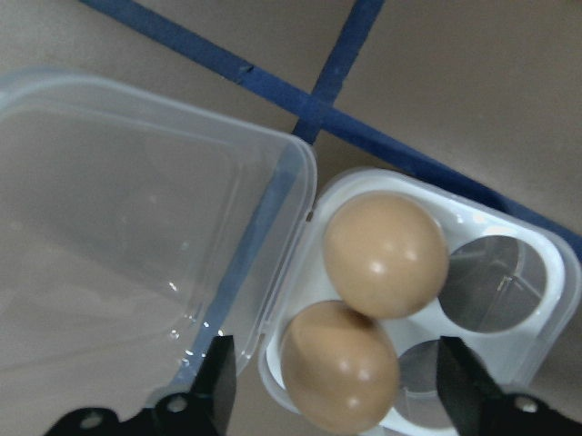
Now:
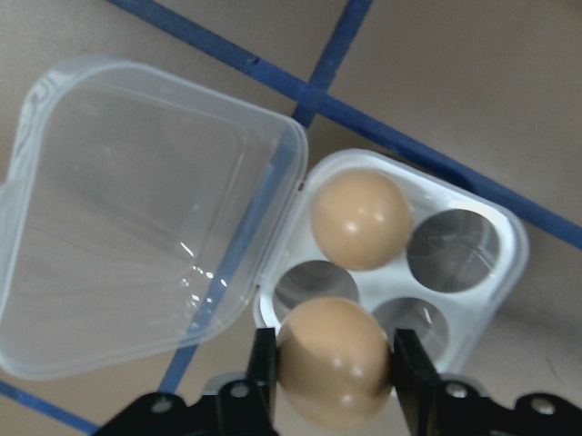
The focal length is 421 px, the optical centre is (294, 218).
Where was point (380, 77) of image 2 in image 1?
[395, 87]
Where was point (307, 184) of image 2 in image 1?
[317, 213]
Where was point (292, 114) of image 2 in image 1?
[293, 131]
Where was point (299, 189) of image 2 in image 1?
[308, 219]
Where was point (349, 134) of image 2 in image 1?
[358, 152]
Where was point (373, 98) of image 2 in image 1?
[386, 111]
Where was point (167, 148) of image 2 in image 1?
[147, 172]
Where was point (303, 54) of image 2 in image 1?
[305, 61]
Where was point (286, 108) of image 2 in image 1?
[286, 124]
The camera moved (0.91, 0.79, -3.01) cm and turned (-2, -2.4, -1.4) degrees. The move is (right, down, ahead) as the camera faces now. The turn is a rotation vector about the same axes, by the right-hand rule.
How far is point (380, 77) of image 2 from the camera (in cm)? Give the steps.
In image 1: (395, 87)
Lens distortion: small
Corrected for the turn = (395, 87) rotated by (2, 2.4, 1.4) degrees = (419, 72)
Disparity in x = 419 - 380 = 39 px
Pixels from centre = 419 - 294 = 125 px
Depth = (focal length · move right - pixels from centre · move ahead) / disparity = (421 · 0.91 - 125 · (-3.01)) / 39 = (383.11 - (-376.25)) / 39 = 759.36 / 39 = 19.5 cm
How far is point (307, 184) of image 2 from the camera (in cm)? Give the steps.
In image 1: (317, 213)
Lens distortion: small
Corrected for the turn = (317, 213) rotated by (2, 2.4, 1.4) degrees = (335, 199)
Disparity in x = 335 - 307 = 28 px
Pixels from centre = 335 - 294 = 41 px
Depth = (focal length · move right - pixels from centre · move ahead) / disparity = (421 · 0.91 - 41 · (-3.01)) / 28 = (383.11 - (-123.41)) / 28 = 506.52 / 28 = 18.1 cm
